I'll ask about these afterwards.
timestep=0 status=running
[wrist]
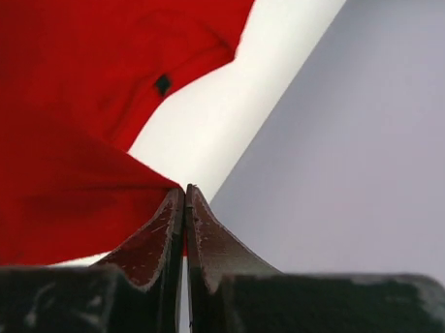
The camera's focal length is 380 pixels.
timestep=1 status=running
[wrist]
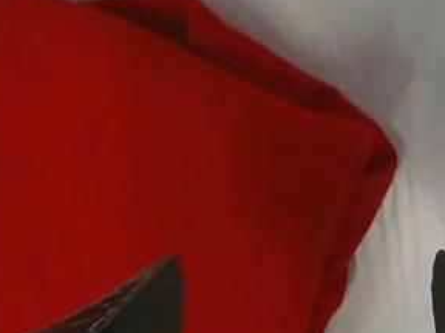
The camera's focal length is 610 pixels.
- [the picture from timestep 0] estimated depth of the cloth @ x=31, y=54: 9 in.
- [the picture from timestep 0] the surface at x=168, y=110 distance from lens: 14 in.
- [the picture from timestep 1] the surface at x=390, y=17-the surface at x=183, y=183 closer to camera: The surface at x=390, y=17.
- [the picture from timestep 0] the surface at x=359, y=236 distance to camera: 17 in.
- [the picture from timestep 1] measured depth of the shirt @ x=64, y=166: 8 in.
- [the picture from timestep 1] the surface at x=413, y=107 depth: 7 in.
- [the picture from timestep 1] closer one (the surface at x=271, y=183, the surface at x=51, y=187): The surface at x=271, y=183.
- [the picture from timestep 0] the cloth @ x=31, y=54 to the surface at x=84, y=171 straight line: 4 in.
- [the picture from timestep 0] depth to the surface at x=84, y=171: 8 in.
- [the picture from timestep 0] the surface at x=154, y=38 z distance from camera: 12 in.
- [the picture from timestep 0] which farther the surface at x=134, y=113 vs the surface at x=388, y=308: The surface at x=134, y=113.
